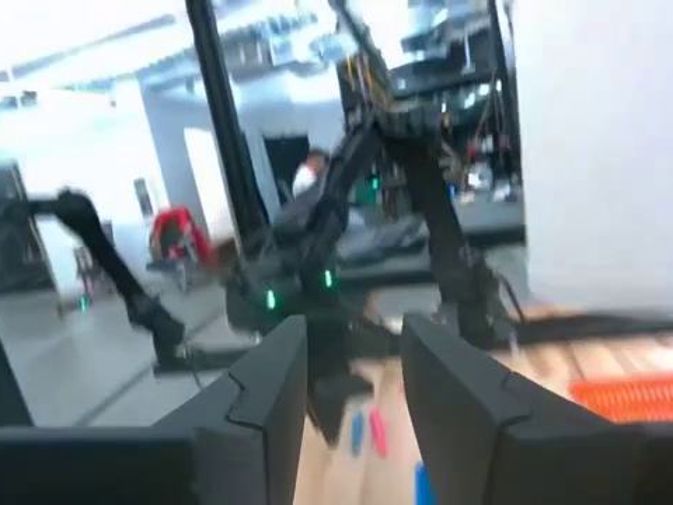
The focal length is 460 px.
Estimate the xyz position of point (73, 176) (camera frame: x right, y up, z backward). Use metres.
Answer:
(-2.763, 0.803, -4.628)

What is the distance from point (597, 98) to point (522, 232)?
844mm

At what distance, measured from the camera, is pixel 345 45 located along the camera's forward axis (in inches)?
191.45

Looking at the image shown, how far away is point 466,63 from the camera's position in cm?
495.8

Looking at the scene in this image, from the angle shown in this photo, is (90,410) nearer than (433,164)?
No

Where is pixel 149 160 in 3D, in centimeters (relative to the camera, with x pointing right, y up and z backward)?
(-202.6, 99.2, -481.8)

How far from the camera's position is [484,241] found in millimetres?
1054

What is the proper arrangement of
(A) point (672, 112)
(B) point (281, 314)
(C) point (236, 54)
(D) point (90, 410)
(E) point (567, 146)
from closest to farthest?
(A) point (672, 112) < (E) point (567, 146) < (B) point (281, 314) < (D) point (90, 410) < (C) point (236, 54)

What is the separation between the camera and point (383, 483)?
20.10 inches

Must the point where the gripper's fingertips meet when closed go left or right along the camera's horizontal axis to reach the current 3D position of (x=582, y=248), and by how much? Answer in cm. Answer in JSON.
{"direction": "right", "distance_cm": 12.6}

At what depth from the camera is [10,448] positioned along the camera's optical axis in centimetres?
3.3

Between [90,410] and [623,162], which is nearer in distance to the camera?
[623,162]

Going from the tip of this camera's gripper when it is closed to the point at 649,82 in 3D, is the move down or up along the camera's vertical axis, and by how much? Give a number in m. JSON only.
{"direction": "up", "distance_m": 0.103}

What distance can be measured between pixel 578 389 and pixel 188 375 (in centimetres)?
69.5

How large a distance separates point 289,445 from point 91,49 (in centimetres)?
511.2

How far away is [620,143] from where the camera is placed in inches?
9.34

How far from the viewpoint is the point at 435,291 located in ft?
3.626

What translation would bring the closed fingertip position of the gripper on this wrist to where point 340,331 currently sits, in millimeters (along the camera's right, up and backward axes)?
(-2, -68, -396)

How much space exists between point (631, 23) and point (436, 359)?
0.237 m

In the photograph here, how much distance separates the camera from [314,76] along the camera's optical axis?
4.861m

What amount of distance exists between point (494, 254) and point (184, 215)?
4.545m

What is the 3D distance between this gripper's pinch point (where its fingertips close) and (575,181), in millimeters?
202

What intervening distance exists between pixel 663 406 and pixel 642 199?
41.2cm

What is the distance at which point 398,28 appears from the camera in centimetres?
476.3

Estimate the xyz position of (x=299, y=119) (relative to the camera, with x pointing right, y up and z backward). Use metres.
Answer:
(-0.409, 1.431, -4.921)

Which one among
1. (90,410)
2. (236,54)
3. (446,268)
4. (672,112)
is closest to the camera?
(672,112)

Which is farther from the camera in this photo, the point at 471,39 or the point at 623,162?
the point at 471,39
